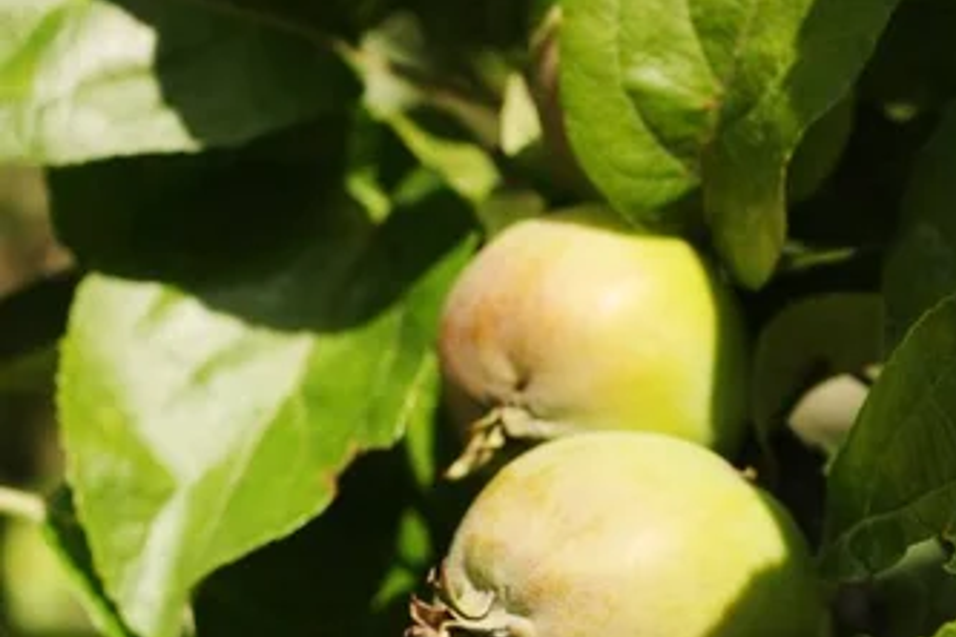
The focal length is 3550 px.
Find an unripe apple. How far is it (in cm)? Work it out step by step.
Pixel: (624, 609)
Edges: (414, 621), (819, 601)
Apparent size = √((819 − 414)² + (621 − 601)²) = 405 px
Real size ≈ 4.9 cm
Depth = focal length × real size ÷ apparent size = 3550 × 4.9 ÷ 405 = 43.0 cm
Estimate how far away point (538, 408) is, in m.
0.449
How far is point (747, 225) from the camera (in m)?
0.450
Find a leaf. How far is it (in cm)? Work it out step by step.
Pixel: (245, 391)
Edges: (90, 535), (452, 196)
Apparent size = √((452 − 90)² + (535 − 196)²) = 496 px
Real size ≈ 6.8 cm
Depth = focal length × real size ÷ apparent size = 3550 × 6.8 ÷ 496 = 48.7 cm
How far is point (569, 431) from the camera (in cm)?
44.9
